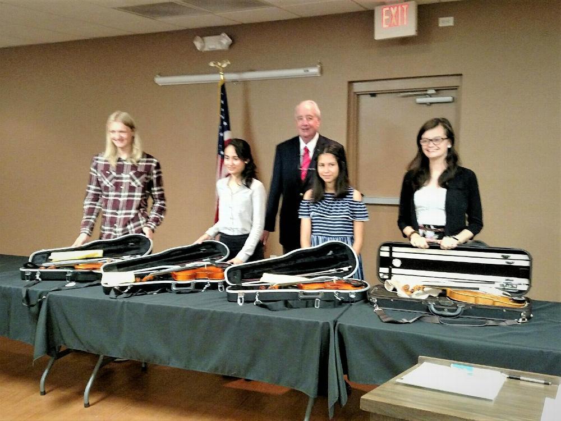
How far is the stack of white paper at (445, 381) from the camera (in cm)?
131.2
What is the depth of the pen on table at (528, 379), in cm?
133.9
